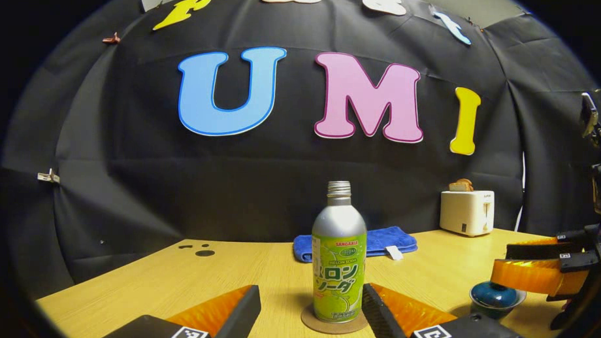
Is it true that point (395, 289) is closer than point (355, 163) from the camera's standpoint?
Yes

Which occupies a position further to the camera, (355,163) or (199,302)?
(355,163)

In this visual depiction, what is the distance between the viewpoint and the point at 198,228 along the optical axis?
1.945ft

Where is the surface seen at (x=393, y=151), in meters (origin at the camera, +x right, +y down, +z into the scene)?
(0.291, -0.069, 0.611)

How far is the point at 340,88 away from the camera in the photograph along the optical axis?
22.35 inches

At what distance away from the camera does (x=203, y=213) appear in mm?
587

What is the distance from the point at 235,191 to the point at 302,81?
415 millimetres

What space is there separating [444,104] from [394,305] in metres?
0.78

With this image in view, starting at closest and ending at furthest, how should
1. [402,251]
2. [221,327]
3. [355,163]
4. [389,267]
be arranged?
1. [221,327]
2. [389,267]
3. [402,251]
4. [355,163]

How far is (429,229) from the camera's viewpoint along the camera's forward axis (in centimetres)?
66.8

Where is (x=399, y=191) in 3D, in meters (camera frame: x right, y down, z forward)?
(0.331, 0.081, 0.639)

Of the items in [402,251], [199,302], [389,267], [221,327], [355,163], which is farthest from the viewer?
[355,163]

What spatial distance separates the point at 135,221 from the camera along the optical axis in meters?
0.52

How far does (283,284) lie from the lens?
0.34 metres

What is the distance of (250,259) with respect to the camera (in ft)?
1.57

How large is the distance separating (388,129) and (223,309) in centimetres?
63.6

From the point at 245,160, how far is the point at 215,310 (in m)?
0.51

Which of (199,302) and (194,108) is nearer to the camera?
(199,302)

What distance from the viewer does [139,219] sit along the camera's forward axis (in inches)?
20.81

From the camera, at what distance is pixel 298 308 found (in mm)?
249

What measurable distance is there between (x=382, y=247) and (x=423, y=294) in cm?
25.7

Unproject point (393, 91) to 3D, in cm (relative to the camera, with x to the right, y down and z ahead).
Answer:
(29.0, -28.7, 57.9)

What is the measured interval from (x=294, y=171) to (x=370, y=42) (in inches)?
22.35
